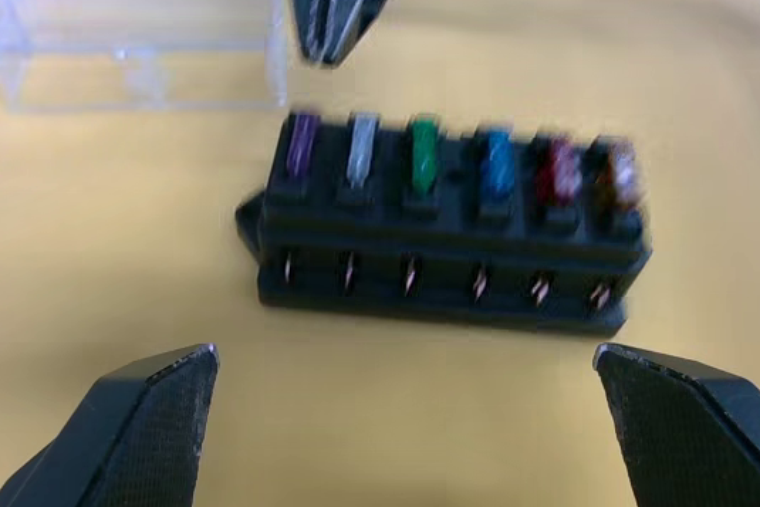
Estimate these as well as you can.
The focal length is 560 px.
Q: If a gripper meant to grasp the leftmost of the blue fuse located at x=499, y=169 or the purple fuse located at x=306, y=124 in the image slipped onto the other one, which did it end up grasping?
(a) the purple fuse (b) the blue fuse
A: b
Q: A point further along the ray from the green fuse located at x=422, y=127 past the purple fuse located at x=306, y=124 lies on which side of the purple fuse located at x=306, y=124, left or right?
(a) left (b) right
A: a
